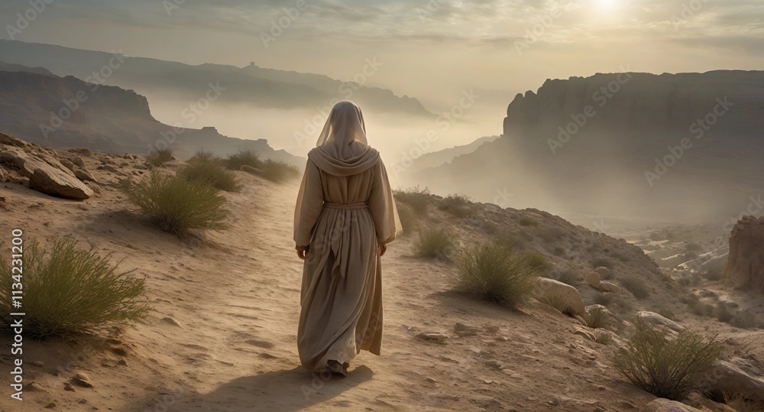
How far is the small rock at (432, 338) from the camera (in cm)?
612.9
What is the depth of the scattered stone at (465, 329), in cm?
660.0
